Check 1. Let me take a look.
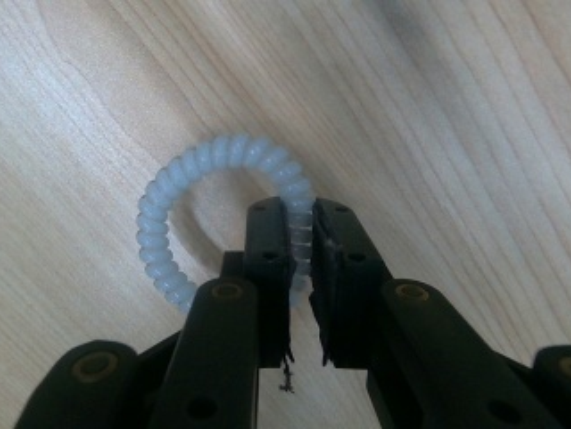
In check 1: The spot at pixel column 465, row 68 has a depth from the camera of 13 cm.
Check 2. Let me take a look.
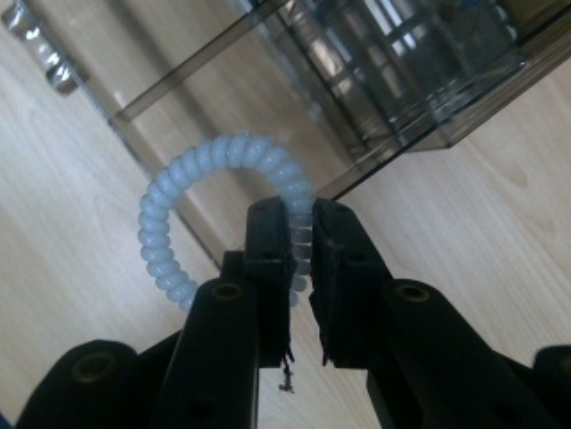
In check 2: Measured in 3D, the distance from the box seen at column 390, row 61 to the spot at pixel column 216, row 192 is 13 cm.
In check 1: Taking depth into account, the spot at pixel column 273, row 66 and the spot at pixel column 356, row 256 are 7 cm apart.
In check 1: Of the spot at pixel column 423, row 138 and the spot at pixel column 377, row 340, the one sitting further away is the spot at pixel column 423, row 138.
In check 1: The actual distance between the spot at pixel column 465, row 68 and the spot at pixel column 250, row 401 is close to 13 cm.
